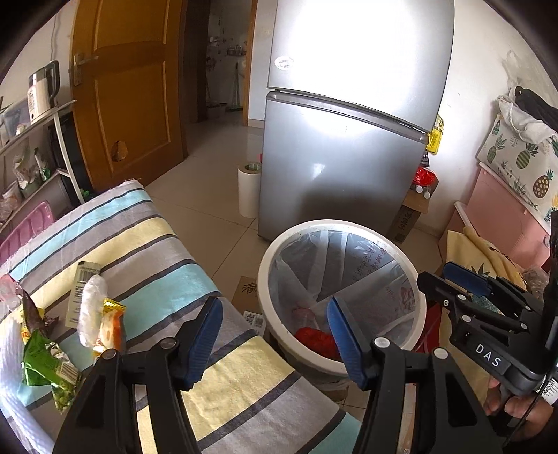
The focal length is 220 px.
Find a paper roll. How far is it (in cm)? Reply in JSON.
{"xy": [248, 172], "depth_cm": 89.0}
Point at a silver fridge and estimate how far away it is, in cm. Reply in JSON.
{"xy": [359, 71], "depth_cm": 37.8}
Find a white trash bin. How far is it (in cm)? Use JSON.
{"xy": [316, 261], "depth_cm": 38.7}
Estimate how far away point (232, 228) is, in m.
0.998
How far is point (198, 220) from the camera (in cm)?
102.0
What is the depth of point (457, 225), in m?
0.869
